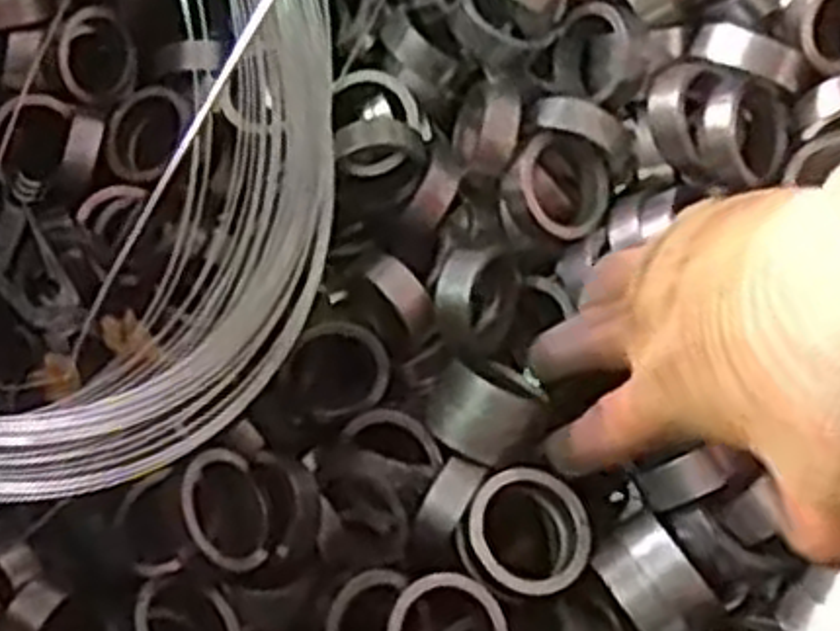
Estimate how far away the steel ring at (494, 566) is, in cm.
43.1
